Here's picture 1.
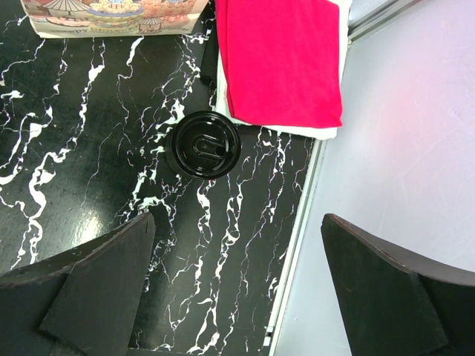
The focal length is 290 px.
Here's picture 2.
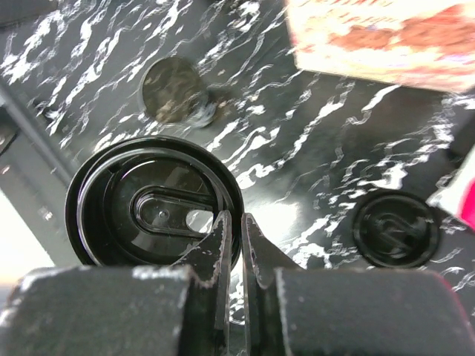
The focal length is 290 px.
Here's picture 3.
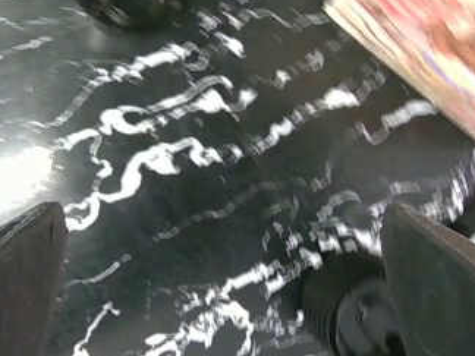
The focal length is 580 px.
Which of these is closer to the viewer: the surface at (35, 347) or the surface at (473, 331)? The surface at (473, 331).
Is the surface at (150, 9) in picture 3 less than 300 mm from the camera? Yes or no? No.
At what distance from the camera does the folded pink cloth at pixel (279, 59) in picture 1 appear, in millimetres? 460 mm.
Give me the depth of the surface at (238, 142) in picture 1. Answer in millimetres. 398 mm.
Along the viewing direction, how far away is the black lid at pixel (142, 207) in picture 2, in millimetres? 159 mm.
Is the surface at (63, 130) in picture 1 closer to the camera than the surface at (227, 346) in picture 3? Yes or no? Yes.
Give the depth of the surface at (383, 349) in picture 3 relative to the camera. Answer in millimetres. 441 mm.
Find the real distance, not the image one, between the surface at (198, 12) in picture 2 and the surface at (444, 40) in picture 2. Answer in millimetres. 344 mm.
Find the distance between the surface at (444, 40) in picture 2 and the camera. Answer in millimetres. 251 mm.
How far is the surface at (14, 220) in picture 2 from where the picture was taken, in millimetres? 546 mm.
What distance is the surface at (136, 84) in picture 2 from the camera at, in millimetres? 479 mm.
